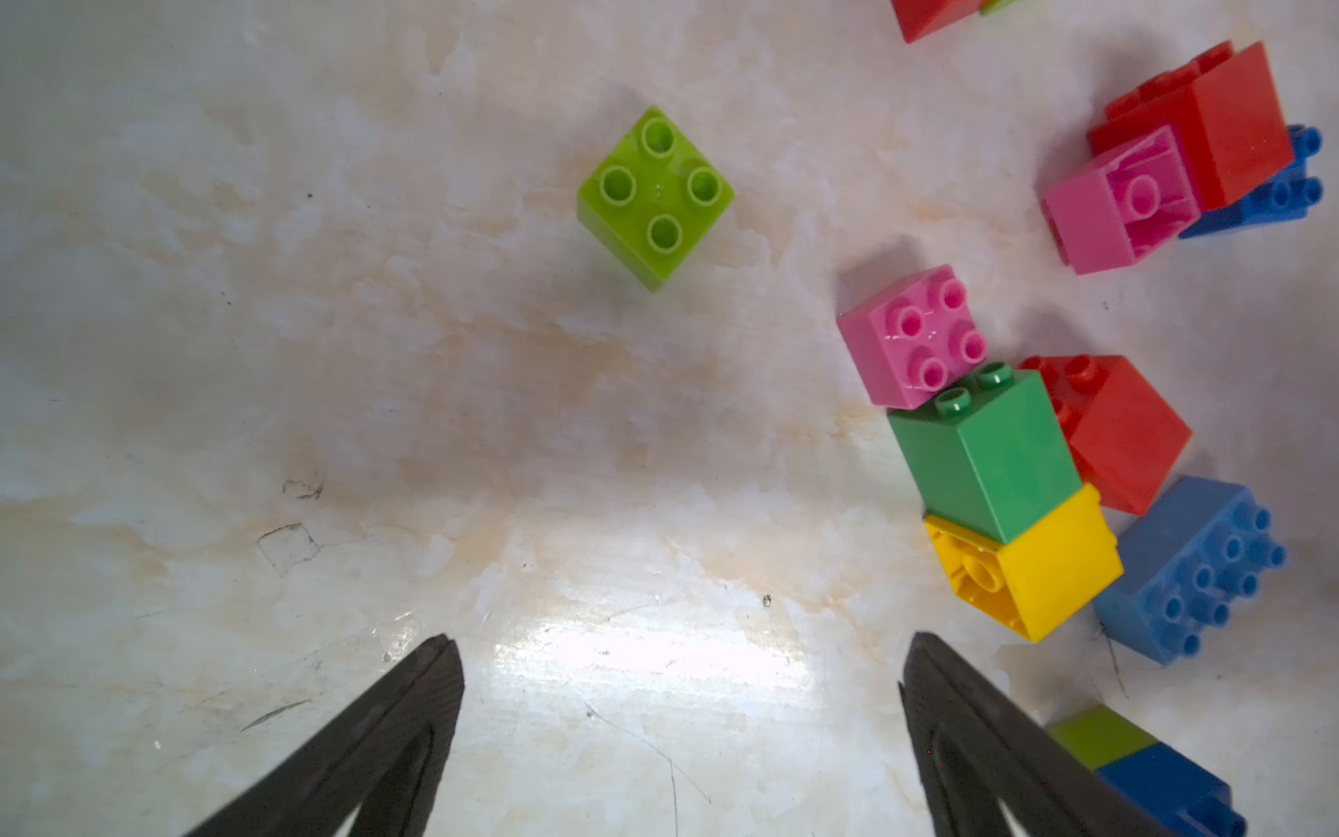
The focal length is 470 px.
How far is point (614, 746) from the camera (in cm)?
15.0
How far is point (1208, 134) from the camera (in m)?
0.146
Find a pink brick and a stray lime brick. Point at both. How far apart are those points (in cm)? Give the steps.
Pink brick: at (913, 338), depth ≈ 13.7 cm
Stray lime brick: at (653, 199), depth ≈ 12.3 cm
Offset in the image plane ≈ 8.2 cm
Depth offset = 13.7 - 12.3 = 1.4 cm
Distance = √(offset in the image plane² + depth offset²) = √(8.2² + 1.4²) = 8.3 cm
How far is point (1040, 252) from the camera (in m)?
0.172
